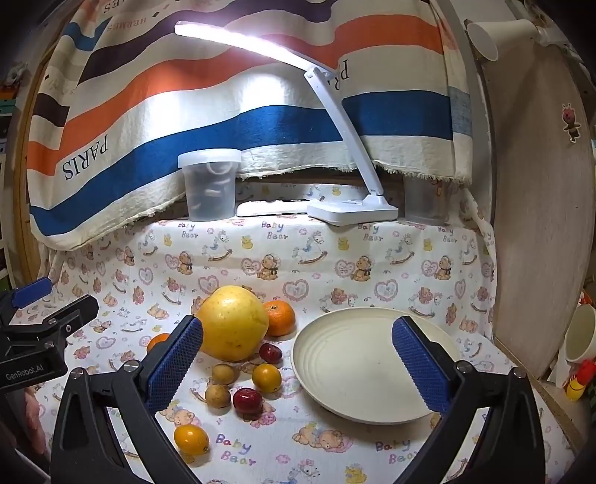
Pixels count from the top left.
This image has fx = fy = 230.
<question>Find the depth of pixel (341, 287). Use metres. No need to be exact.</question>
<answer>It's about 0.32 metres away.</answer>
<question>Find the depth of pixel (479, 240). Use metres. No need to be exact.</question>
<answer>It's about 0.29 metres away.</answer>
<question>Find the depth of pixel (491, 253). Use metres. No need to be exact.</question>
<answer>It's about 0.26 metres away.</answer>
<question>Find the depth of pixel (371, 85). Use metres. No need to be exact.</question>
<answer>It's about 0.24 metres away.</answer>
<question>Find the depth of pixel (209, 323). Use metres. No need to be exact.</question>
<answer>It's about 0.20 metres away.</answer>
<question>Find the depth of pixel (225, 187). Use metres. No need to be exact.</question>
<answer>It's about 0.32 metres away.</answer>
